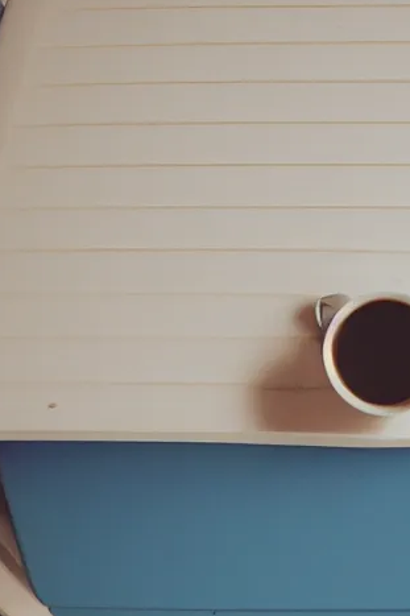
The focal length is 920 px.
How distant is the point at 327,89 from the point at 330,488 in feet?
0.96

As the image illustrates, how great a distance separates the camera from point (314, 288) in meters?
0.61

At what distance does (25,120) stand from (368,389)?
329mm

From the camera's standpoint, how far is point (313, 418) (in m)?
0.58

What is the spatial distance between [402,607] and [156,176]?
0.40 meters

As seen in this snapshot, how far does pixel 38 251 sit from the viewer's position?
0.64m

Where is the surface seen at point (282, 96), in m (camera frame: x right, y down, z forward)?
(0.06, -0.16, 0.68)

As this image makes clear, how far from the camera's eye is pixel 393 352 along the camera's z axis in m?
0.58

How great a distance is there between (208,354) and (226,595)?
0.84ft

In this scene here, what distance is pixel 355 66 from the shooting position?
0.69 meters

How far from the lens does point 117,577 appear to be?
0.74 metres

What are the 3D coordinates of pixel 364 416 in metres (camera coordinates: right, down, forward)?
(0.10, 0.07, 0.57)

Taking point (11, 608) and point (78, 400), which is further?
point (11, 608)

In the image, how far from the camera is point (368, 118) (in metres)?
0.67

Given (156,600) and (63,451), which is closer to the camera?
(63,451)

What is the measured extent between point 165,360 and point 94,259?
0.09 m

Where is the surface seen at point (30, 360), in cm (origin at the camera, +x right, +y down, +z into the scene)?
(-11, 3, 61)

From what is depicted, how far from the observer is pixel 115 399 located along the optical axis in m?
0.60

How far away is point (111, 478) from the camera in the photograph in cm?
65

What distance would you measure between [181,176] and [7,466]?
24 cm

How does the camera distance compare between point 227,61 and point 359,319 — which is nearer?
point 359,319
